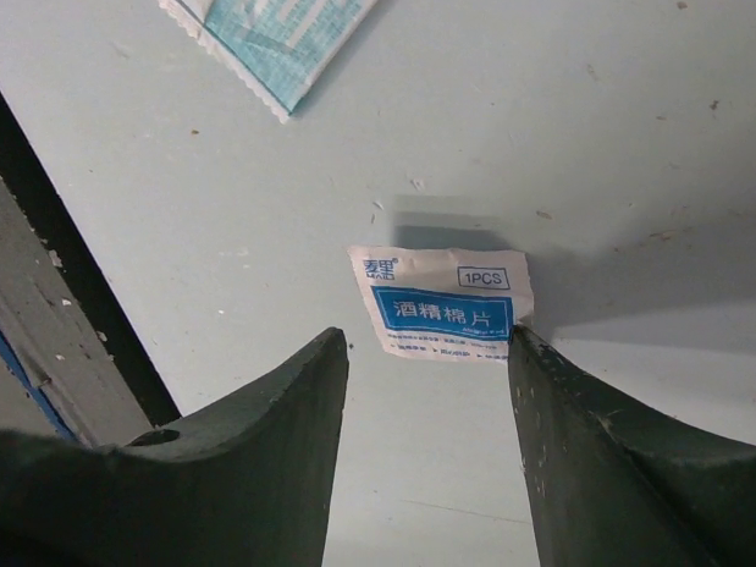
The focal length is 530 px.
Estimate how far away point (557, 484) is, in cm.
9.2
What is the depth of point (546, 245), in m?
0.14
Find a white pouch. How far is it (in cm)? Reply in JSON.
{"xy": [447, 297], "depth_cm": 14.9}
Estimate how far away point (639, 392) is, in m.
0.16
